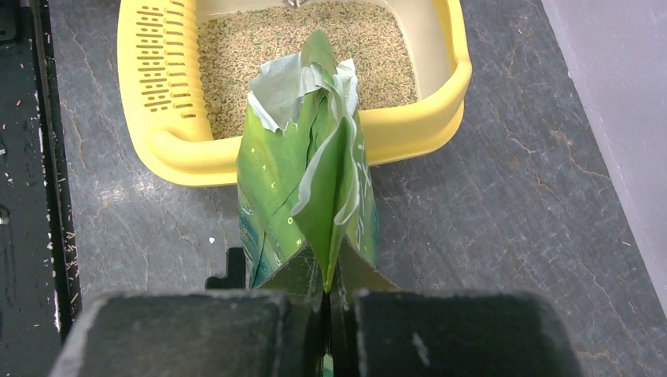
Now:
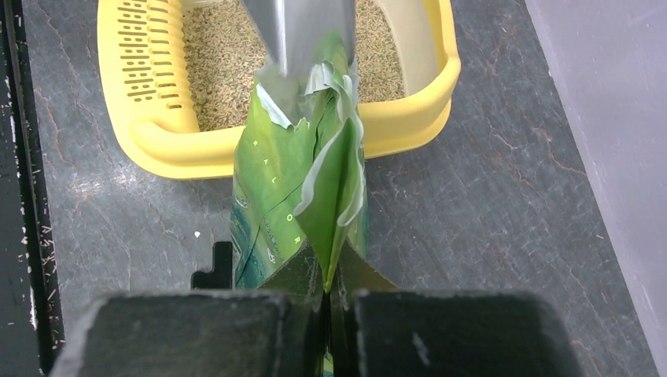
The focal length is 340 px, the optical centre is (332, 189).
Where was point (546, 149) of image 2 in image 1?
[566, 153]
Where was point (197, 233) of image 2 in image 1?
[212, 239]
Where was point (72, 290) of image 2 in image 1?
[93, 293]
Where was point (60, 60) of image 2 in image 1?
[84, 73]
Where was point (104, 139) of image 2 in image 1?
[124, 148]
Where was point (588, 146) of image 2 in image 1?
[612, 149]
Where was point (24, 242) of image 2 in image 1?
[50, 247]
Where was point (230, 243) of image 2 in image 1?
[242, 250]
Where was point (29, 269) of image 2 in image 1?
[54, 274]
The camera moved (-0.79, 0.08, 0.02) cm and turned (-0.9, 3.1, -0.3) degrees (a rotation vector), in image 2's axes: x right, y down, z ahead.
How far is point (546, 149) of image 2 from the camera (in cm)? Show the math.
In image 1: (566, 153)
Lens distortion: small
With the camera's turn undone = (566, 153) rotated by (0.9, -3.1, 0.3) degrees = (540, 150)
Parallax in x = 540 − 546 = -6 px, too small to triangulate
Estimated depth ≈ 49.7 cm
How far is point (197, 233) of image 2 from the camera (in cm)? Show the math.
In image 1: (212, 239)
Lens distortion: small
With the camera's turn undone = (212, 239) rotated by (0.9, -3.1, 0.3) degrees = (191, 234)
Parallax in x = 191 − 197 = -6 px, too small to triangulate
Estimated depth ≈ 39.8 cm
